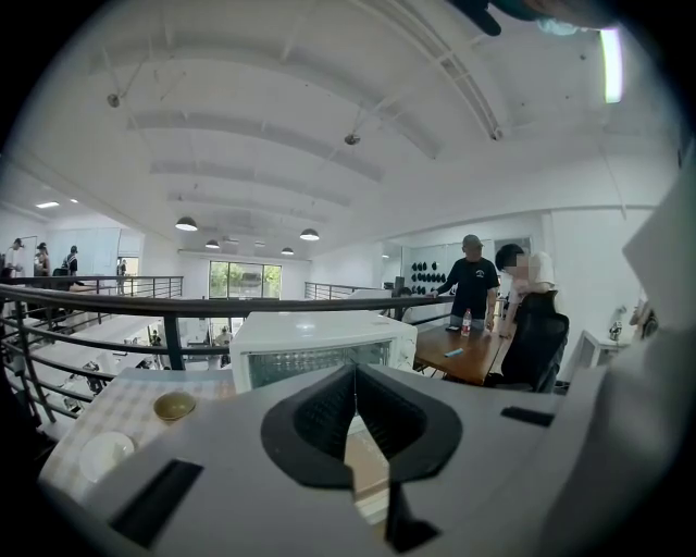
From this vantage point, how far off is the surface at <370, 262>?
~4.2 metres
Camera distance of the surface at <237, 240>?
~5.2 metres
Would you say the surface at <442, 153> is behind the surface at <262, 256>, depth-wise, from the camera's view?
No
Between the surface at <285, 238> and the surface at <237, 240>, how far is it?
~1.8 metres
Compute the depth of the surface at <240, 176> in camera coordinates.
~3.1 metres
Between the surface at <437, 161> and the surface at <285, 238>, what's closest to the camera?
The surface at <437, 161>
